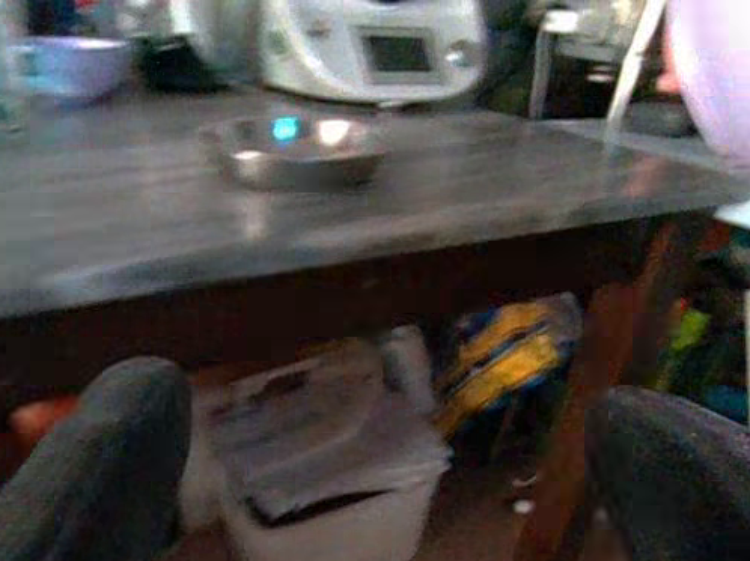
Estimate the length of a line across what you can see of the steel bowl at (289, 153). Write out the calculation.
Real span ≈ 14.2 cm
Edges: (210, 153), (383, 153)
Span in pixels = 383 - 210 = 173 px
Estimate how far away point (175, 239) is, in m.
0.38
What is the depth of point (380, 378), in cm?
106.1
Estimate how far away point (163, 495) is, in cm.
8.8
